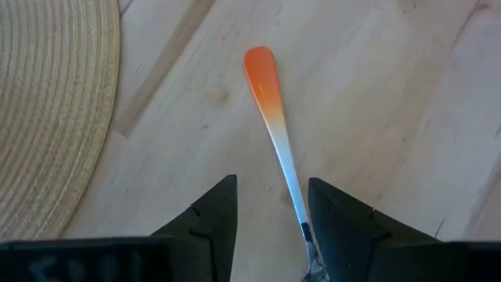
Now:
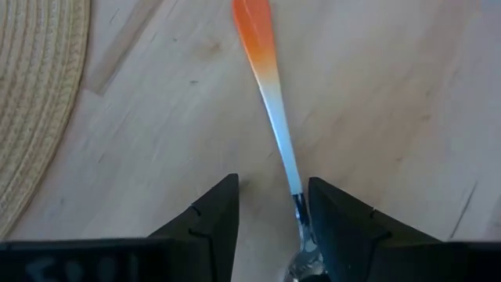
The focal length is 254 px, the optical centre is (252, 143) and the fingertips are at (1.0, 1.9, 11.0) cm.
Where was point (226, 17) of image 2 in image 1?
[237, 68]
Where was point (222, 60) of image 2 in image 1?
[231, 107]
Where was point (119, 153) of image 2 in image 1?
[142, 185]
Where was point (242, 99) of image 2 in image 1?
[248, 140]
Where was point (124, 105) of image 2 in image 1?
[146, 145]
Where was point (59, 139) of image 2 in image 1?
[91, 173]
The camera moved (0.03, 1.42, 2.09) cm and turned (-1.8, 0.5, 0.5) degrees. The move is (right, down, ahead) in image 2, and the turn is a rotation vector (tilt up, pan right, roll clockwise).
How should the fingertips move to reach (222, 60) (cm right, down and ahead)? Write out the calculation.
In image 1: (231, 107)
Lens distortion: small
With the camera's turn undone = (231, 107) rotated by (1.8, -0.5, -0.5) degrees = (228, 99)
Disparity in y = 99 - 60 = 39 px
Pixels from centre = 99 - 143 = -44 px
Depth = (focal length * move down - pixels from centre * move ahead) / disparity = (254 * 1.42 - (-44) * 2.09) / 39 = (360.68 - (-91.96)) / 39 = 452.64 / 39 = 11.6 cm
Right of the camera = (x - centre x) * depth / focal length = (222 - 252) * 11.6 / 254 = -1.4 cm
Down from the camera = (y - centre y) * depth / focal length = (60 - 143) * 11.6 / 254 = -3.8 cm
Offset = (right, down, depth) - fingertips = (-1.4, -3.8, 11.6) - (1.0, 1.9, 11.0) = (-2.4, -5.7, 0.6) cm
Between the fingers? no
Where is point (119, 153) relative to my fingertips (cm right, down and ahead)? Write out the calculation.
In image 1: (142, 185)
Lens distortion: small
With the camera's turn undone = (142, 185) rotated by (1.8, -0.5, -0.5) degrees = (140, 178)
Disparity in y = 178 - 153 = 25 px
Pixels from centre = 178 - 143 = 35 px
Depth = (focal length * move down - pixels from centre * move ahead) / disparity = (254 * 1.42 - 35 * 2.09) / 25 = (360.68 - 73.15) / 25 = 287.53 / 25 = 11.5 cm
Right of the camera = (x - centre x) * depth / focal length = (119 - 252) * 11.5 / 254 = -6.0 cm
Down from the camera = (y - centre y) * depth / focal length = (153 - 143) * 11.5 / 254 = 0.5 cm
Offset = (right, down, depth) - fingertips = (-6.0, 0.5, 11.5) - (1.0, 1.9, 11.0) = (-7.0, -1.4, 0.5) cm
Between the fingers? no
